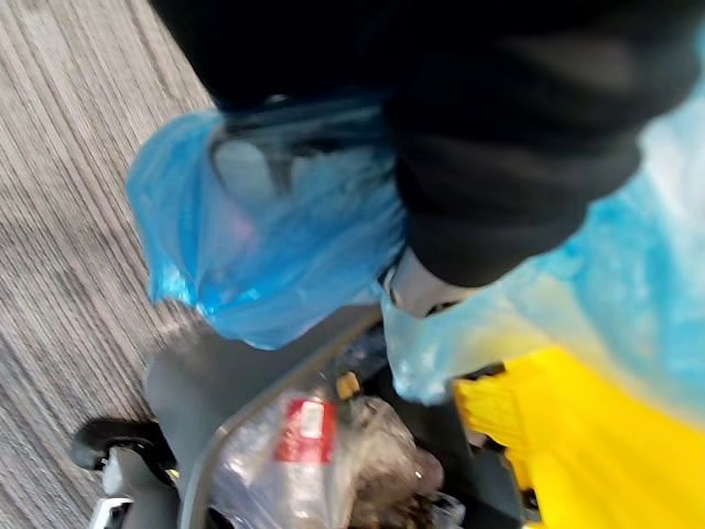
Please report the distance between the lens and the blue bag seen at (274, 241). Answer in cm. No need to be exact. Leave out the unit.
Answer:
10
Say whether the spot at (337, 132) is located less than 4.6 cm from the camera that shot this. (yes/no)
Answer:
no
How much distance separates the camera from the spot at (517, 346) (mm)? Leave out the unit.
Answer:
179
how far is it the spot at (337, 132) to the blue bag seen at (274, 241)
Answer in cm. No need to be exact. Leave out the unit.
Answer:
4
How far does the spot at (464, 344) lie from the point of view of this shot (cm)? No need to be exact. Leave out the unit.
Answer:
16
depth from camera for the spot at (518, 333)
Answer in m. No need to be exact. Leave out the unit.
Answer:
0.17
